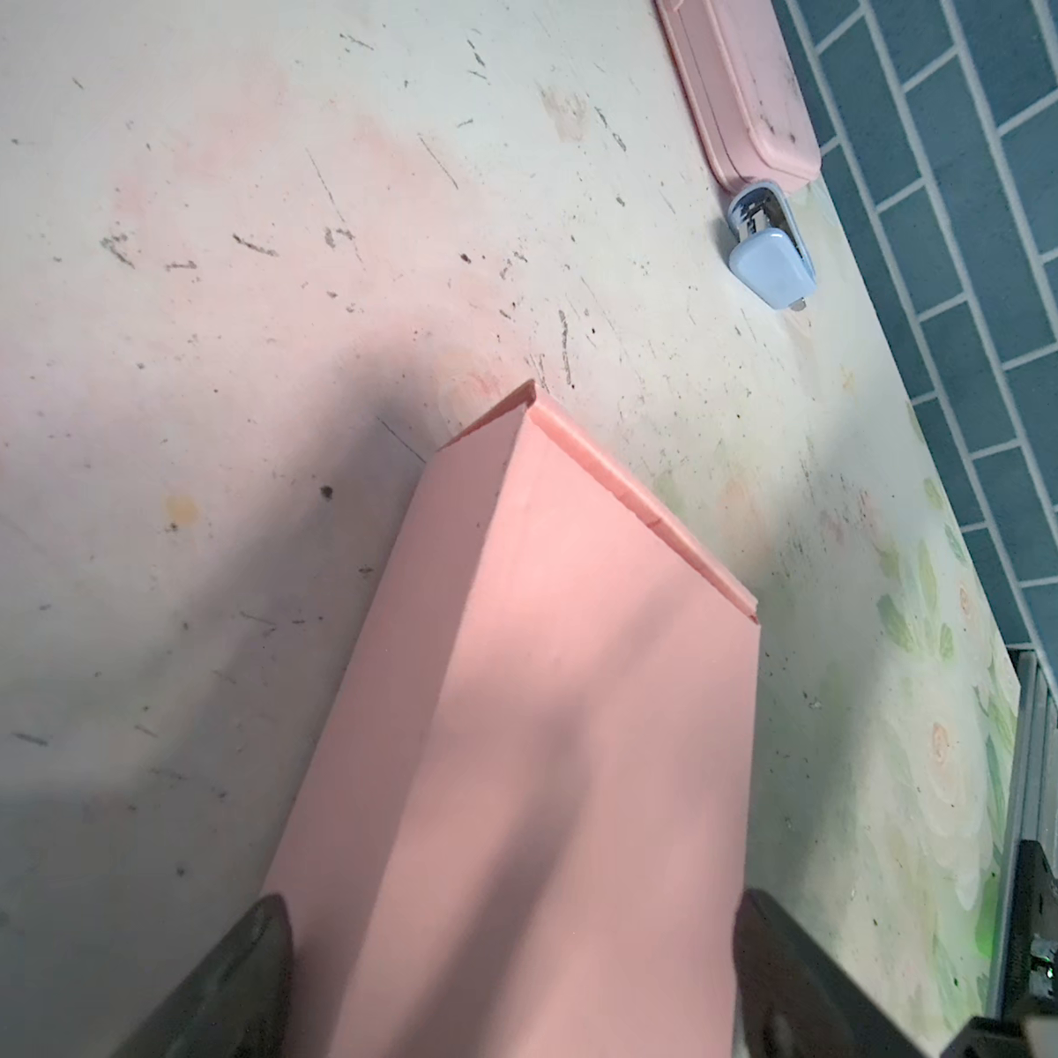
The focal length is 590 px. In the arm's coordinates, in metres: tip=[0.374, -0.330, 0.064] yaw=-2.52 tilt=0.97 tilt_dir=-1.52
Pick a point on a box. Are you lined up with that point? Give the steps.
Box: at (506, 872)
Spot straight below the gripper: (471, 912)
Offset right in the picture: about 0.008 m
Offset up in the picture: about 0.006 m
Picture right, in the arm's axes = (cos(yaw), sin(yaw)) = (cos(-2.52), sin(-2.52)) = (-0.813, -0.582)
Picture up, in the arm's axes = (-sin(yaw), cos(yaw)) = (0.582, -0.813)
Move = offset right * picture right + offset up * picture up = 0.008 * (-0.813, -0.582) + 0.006 * (0.582, -0.813) = (-0.003, -0.010) m
New position = tip + move = (0.374, -0.330) + (-0.003, -0.010) = (0.371, -0.340) m
Distance to move = sqrt((-0.003)^2 + (-0.010)^2) = 0.010 m
Lined up (within 0.02 m)? 0.010 < 0.02, so yes
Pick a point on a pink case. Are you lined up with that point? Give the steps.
Pink case: at (723, 34)
Spot straight below the gripper: (471, 912)
Offset right in the picture: about 0.153 m
Offset up in the picture: about 0.356 m
Picture right, in the arm's axes = (cos(yaw), sin(yaw)) = (cos(-2.52), sin(-2.52)) = (-0.813, -0.582)
Picture up, in the arm's axes = (-sin(yaw), cos(yaw)) = (0.582, -0.813)
Move = offset right * picture right + offset up * picture up = 0.153 * (-0.813, -0.582) + 0.356 * (0.582, -0.813) = (0.083, -0.378) m
New position = tip + move = (0.374, -0.330) + (0.083, -0.378) = (0.457, -0.708) m
Distance to move = sqrt(0.083^2 + (-0.378)^2) = 0.387 m
Lined up (within 0.02 m)? 0.387 >= 0.02, so no
